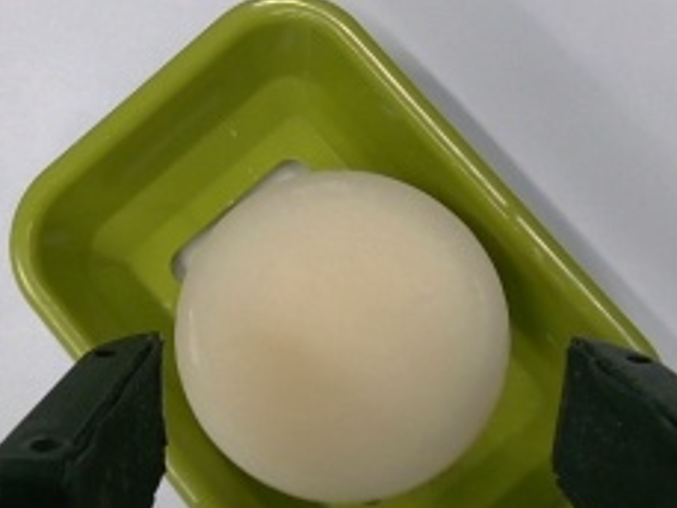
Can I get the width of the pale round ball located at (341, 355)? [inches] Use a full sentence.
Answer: The real-world width of the pale round ball located at (341, 355) is close to 2.4 in.
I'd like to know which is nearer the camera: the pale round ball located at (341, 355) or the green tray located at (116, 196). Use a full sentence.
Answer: Out of the pale round ball located at (341, 355) and the green tray located at (116, 196), closest to the camera is the pale round ball.
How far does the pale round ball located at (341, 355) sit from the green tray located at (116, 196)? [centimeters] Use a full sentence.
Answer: In the real scene, the green tray located at (116, 196) and the pale round ball located at (341, 355) are separated by 6.9 cm, point to point.
